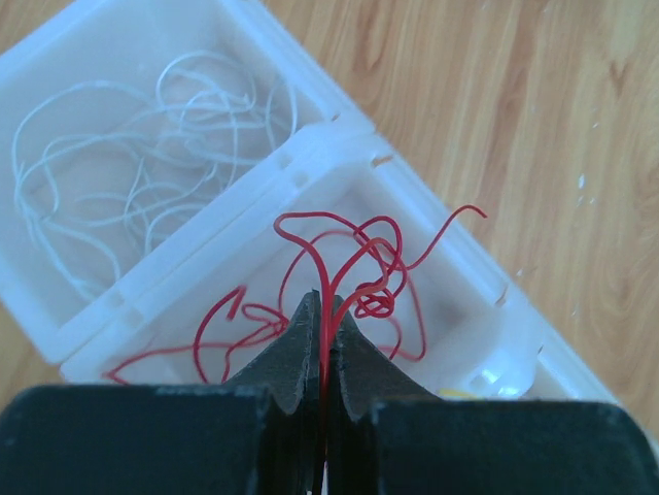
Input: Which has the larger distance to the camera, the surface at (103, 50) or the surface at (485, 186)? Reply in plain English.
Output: The surface at (485, 186).
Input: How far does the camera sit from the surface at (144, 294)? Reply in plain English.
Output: Depth: 17.9 cm.
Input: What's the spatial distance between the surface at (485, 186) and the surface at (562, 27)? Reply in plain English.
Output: I'd say 12.0 cm.
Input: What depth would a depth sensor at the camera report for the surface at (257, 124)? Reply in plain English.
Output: It's about 26.5 cm away.
